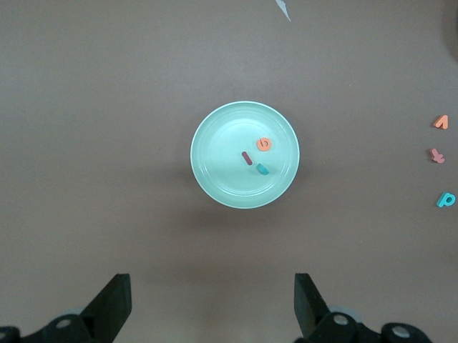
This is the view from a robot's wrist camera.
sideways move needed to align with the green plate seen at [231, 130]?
Right: 10 millimetres
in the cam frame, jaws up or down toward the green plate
Up
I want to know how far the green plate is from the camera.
512 millimetres
